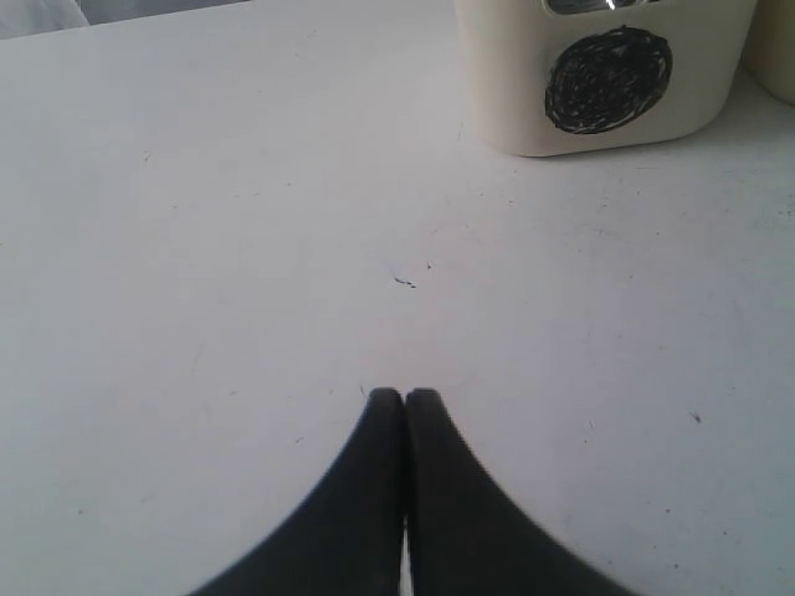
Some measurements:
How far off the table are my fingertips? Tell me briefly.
The fingertips are 12.0 cm off the table.

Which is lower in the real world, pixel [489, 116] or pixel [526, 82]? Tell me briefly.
Of pixel [489, 116] and pixel [526, 82], pixel [489, 116] is lower.

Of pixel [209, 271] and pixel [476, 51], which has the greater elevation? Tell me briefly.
The one that's higher is pixel [476, 51].

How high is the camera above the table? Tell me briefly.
The camera is 22.5 cm above the table.

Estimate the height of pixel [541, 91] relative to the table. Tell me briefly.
Measured up from the table, pixel [541, 91] is at 5.2 cm.

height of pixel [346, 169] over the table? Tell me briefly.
Pixel [346, 169] is 0.0 cm above the table.

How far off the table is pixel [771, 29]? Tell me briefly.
Relative to the table, the height of pixel [771, 29] is 4.6 cm.

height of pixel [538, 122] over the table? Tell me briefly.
Relative to the table, the height of pixel [538, 122] is 3.2 cm.

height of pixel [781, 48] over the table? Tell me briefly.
Measured up from the table, pixel [781, 48] is at 3.8 cm.

